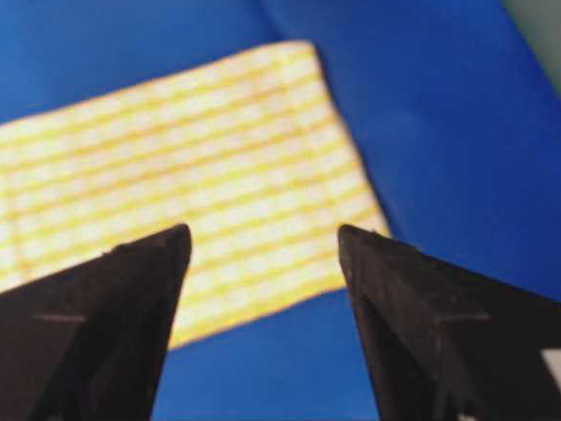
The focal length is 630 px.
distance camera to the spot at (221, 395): 28 centimetres
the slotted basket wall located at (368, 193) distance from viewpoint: not in frame
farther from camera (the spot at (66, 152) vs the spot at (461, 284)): the spot at (66, 152)
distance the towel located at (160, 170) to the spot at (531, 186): 19 centimetres
